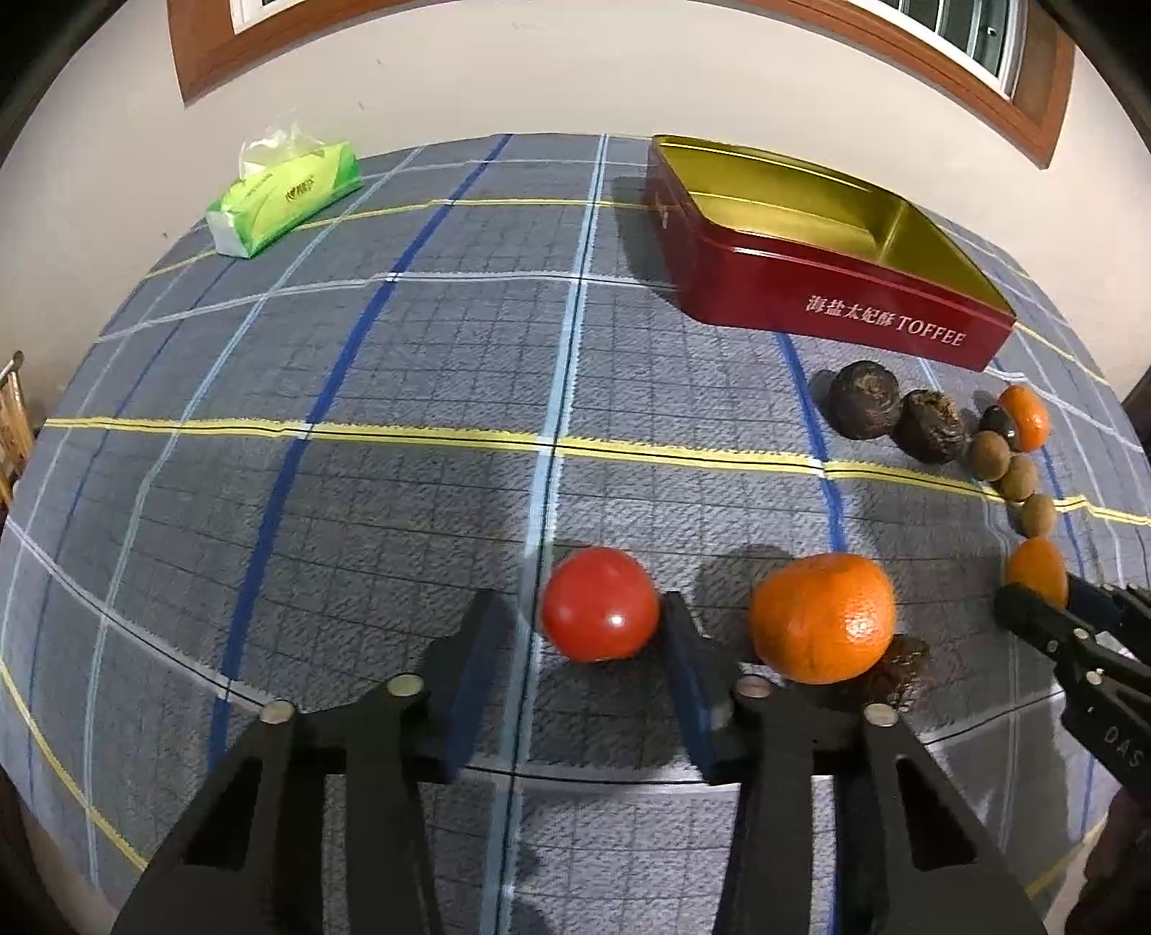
Of the red tomato at [601, 602] and the green tissue pack at [293, 173], the one with the larger depth is the green tissue pack.
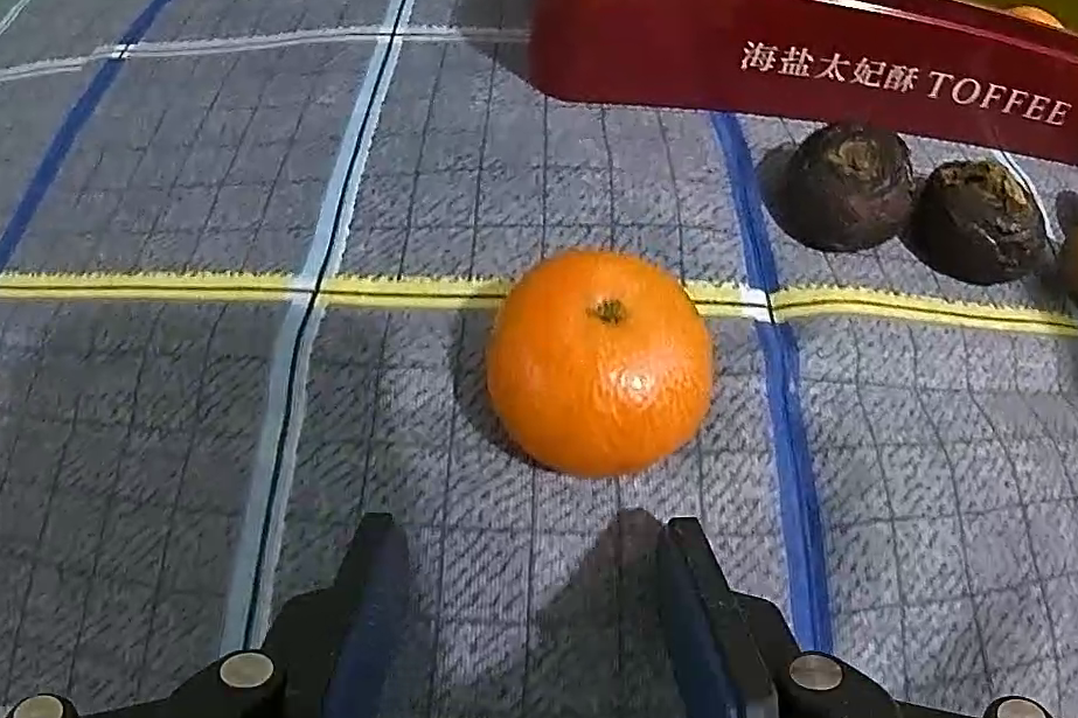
Of the mandarin at [597, 361] and the dark wrinkled fruit at [974, 224], the one with the larger depth is the dark wrinkled fruit.
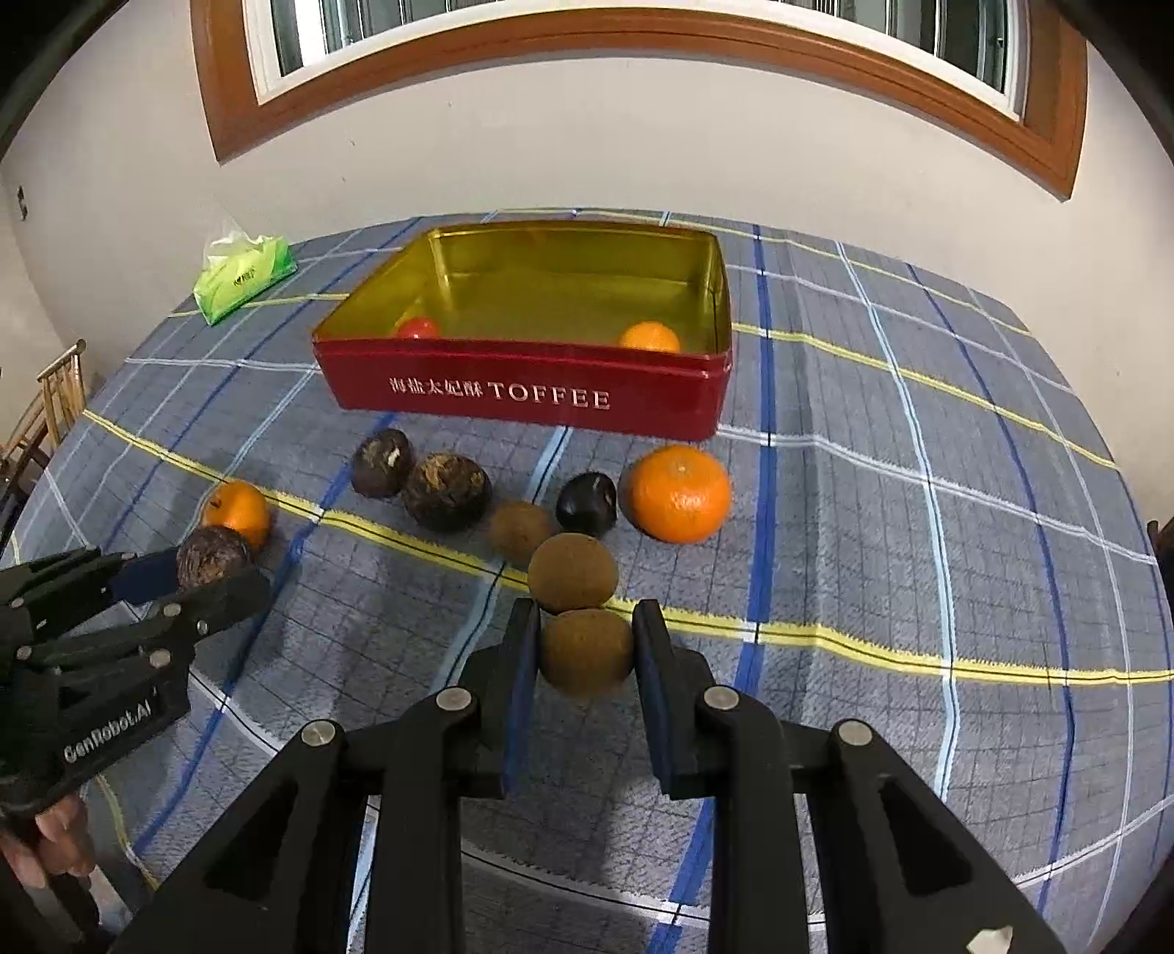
Of the dark fruit at [585, 508] and the brown round fruit at [572, 568], the one with the larger depth is the dark fruit.
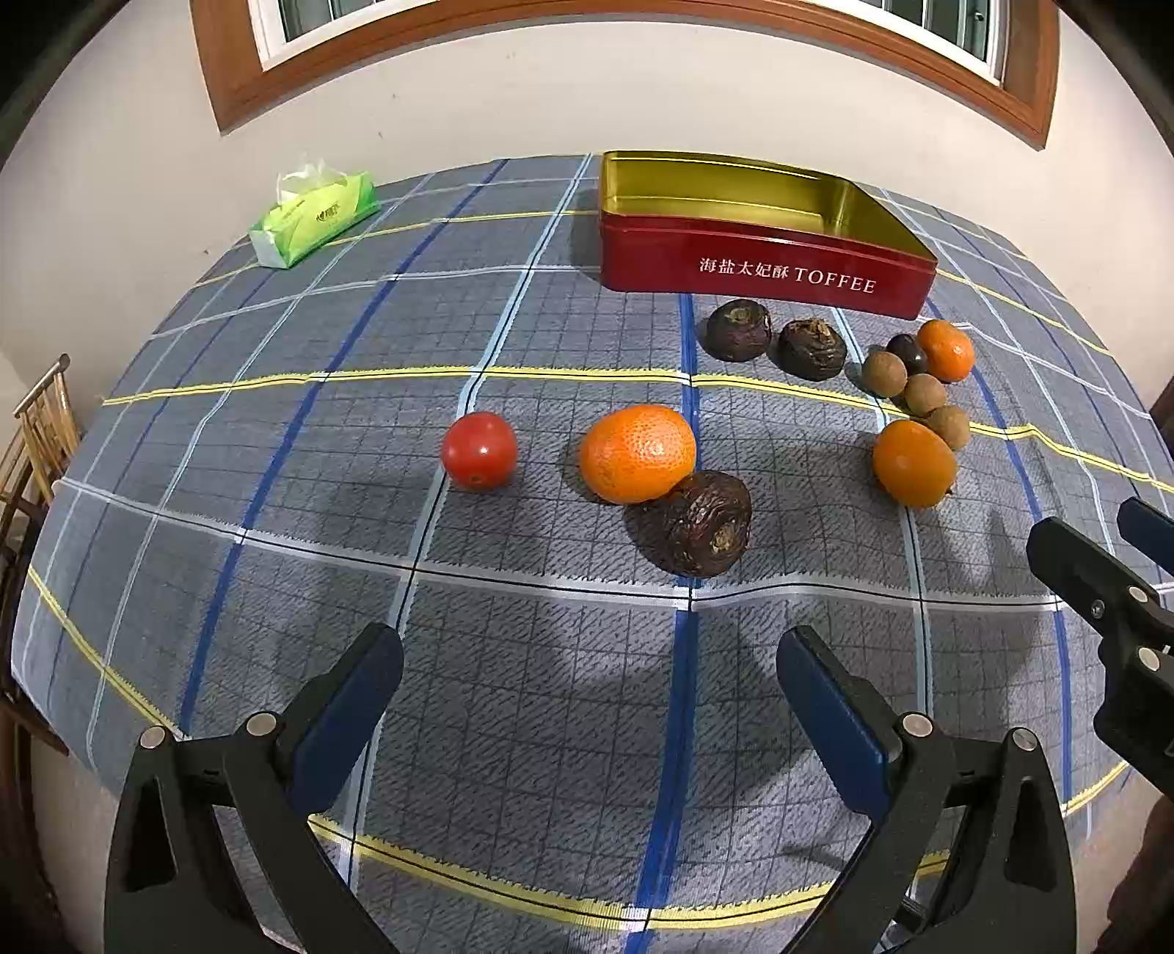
Of the dark wrinkled fruit at [739, 326] and the red tomato at [478, 448], the one with the larger depth is the dark wrinkled fruit.
